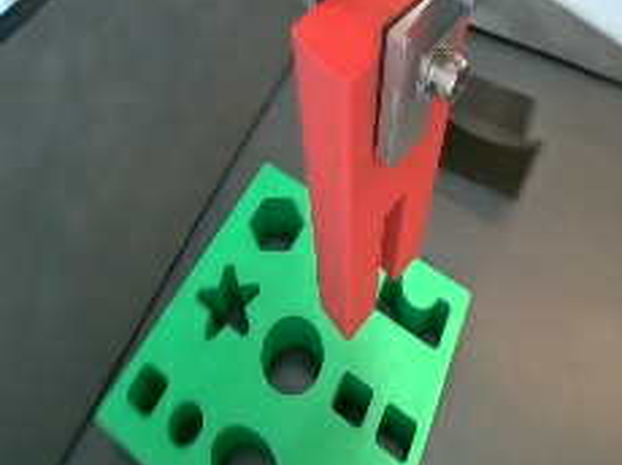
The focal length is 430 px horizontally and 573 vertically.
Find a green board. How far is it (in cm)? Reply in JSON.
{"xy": [244, 401], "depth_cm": 33.6}
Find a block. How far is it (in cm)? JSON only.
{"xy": [369, 214], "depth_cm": 16.6}
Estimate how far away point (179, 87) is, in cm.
46.7
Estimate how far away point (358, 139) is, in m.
0.131
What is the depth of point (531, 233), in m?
0.485
